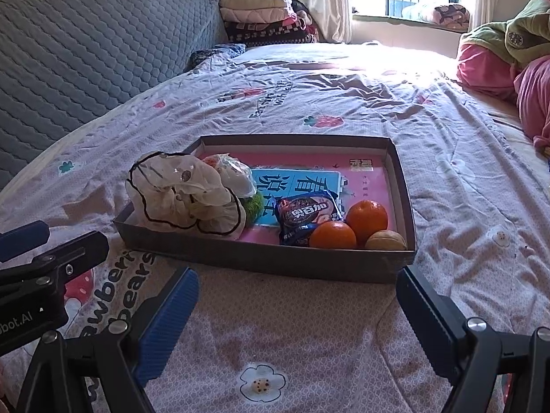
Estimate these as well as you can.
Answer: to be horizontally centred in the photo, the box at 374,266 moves left.
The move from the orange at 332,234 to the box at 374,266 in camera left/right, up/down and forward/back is 3.3 cm to the right, 2.5 cm down and 0.9 cm back.
